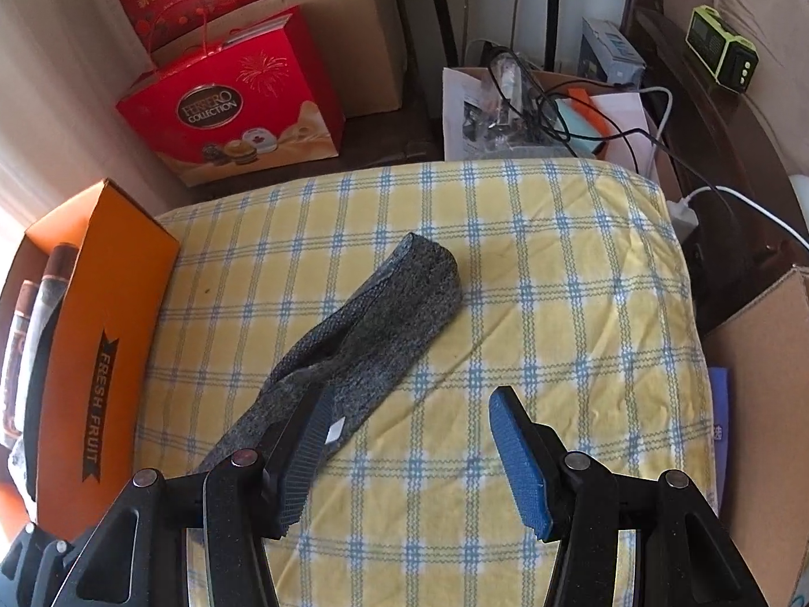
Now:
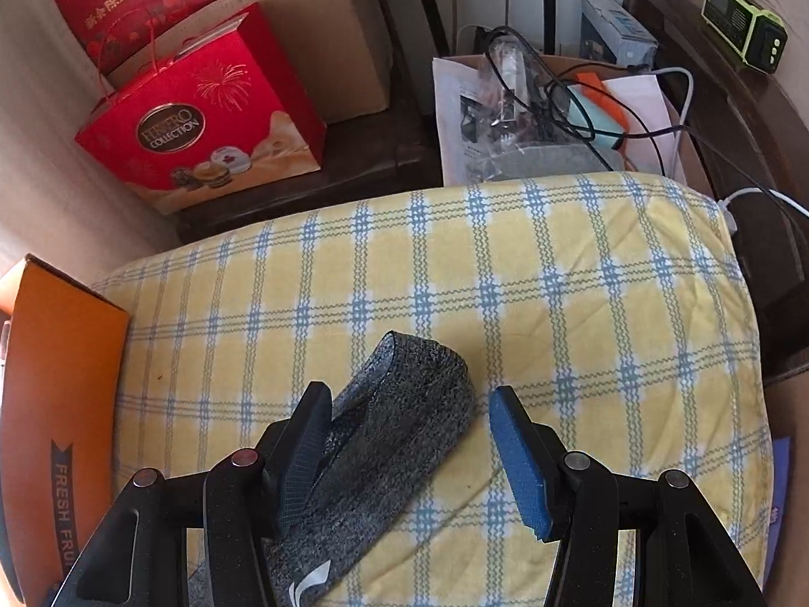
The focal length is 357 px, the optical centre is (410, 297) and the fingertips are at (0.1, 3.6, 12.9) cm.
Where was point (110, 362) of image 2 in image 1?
[159, 281]
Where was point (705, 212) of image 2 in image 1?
[646, 190]
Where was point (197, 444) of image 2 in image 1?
[237, 338]
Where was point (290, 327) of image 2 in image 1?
[327, 248]
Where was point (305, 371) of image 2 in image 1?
[337, 276]
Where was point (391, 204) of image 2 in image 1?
[407, 170]
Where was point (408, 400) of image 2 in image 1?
[416, 279]
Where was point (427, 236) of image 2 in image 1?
[433, 191]
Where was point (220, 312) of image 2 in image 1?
[269, 238]
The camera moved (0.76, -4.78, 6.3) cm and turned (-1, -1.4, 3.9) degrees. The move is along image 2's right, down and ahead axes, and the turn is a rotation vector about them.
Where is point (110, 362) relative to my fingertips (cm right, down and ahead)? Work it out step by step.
Match in image 1: (159, 281)
Lens distortion: too large to triangulate
Depth ≈ 17.1 cm
Right of the camera ≈ -19.9 cm
Down from the camera ≈ 4.3 cm
Offset = (right, down, depth) - fingertips = (-19.9, 4.3, 17.1) - (0.1, 3.6, 12.9) = (-20.0, 0.7, 4.2) cm
Between the fingers? no
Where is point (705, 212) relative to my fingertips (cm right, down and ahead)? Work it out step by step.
Match in image 1: (646, 190)
Lens distortion: too large to triangulate
Depth ≈ 14.7 cm
Right of the camera ≈ 16.9 cm
Down from the camera ≈ -4.9 cm
Offset = (right, down, depth) - fingertips = (16.9, -4.9, 14.7) - (0.1, 3.6, 12.9) = (16.8, -8.5, 1.8) cm
Between the fingers? no
